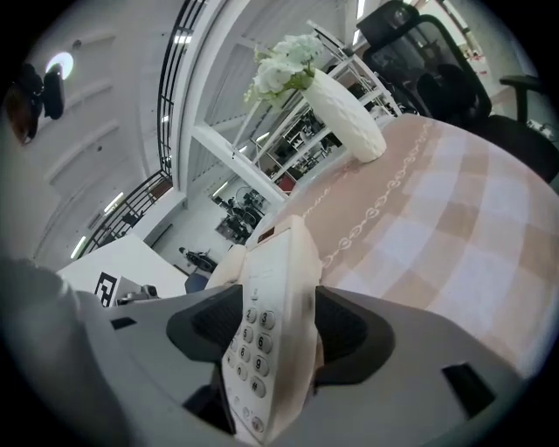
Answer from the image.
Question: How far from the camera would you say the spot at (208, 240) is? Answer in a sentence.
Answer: It's 4.46 m away.

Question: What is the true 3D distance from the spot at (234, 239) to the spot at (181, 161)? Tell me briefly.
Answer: Best guess: 3.39 m.

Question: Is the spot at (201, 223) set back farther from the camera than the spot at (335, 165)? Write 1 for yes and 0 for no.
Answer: 1

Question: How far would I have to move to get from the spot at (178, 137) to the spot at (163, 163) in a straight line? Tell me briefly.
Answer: Close to 2.14 m.

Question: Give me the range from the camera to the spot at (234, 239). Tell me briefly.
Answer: Close to 5.05 m.

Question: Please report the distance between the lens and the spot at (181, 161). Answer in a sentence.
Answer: I'd estimate 2.43 m.

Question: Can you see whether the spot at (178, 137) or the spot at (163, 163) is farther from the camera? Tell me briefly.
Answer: Probably the spot at (163, 163).

